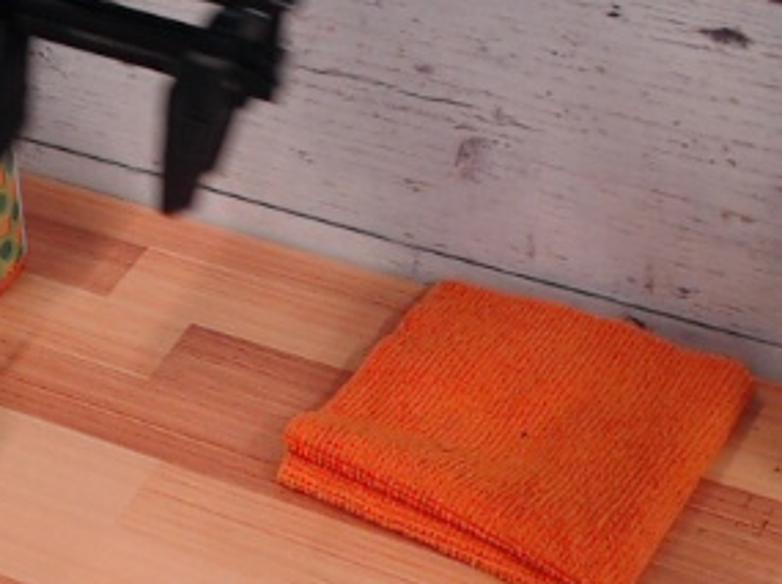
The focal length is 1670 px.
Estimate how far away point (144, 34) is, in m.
0.433
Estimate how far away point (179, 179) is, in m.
0.450
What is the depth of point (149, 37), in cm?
43.3
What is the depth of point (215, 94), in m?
0.426
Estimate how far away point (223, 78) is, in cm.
42.3
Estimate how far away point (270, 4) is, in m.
0.413
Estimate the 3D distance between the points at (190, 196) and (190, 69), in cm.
4.0
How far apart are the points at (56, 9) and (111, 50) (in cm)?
1.8
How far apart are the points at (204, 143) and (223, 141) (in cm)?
2.7
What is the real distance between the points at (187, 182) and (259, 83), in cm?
3.4
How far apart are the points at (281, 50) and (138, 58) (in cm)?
3.8
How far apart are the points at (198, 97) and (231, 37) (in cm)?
1.7
